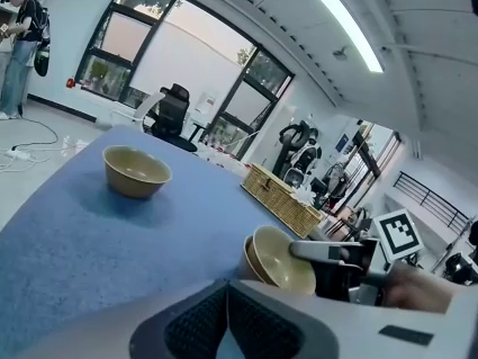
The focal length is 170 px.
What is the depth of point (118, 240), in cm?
18.1
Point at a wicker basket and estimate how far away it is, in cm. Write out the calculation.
Location: (285, 200)
Endpoints: (249, 171), (314, 228)
Span in the image = √((314 - 249)² + (228 - 171)²) = 86 px
Physical span ≈ 30.5 cm
Distance = focal length · physical span / span in the image = 170 · 30.5 / 86 = 60.3 cm
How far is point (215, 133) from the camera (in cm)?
329.6
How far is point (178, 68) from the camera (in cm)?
248.7
